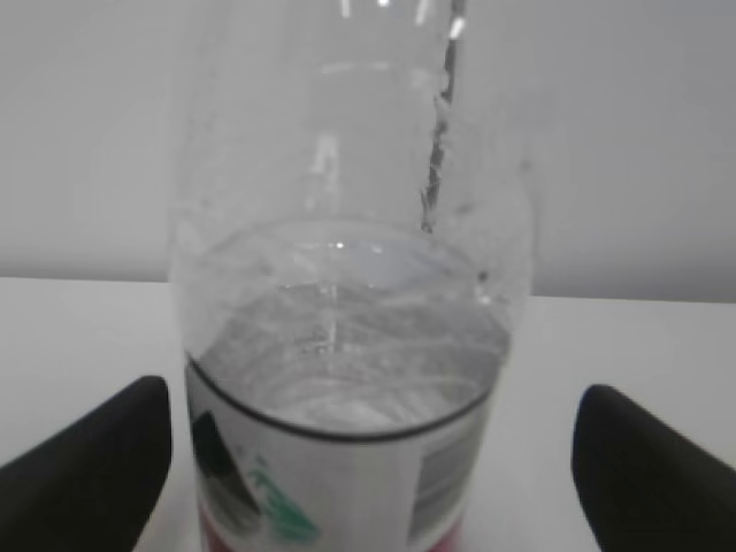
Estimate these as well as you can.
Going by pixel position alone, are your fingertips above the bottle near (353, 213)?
No.

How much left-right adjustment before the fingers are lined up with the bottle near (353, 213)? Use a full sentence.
Seen from the wrist camera, the bottle near (353, 213) is offset from the fingertips by 1.3 centimetres left.

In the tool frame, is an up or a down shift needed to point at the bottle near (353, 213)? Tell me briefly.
Move the gripper down.

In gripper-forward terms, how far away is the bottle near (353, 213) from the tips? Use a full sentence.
In the pointing direction, the distance still to close between the jaws and the bottle near (353, 213) is 22.6 centimetres.

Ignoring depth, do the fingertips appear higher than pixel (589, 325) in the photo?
No.

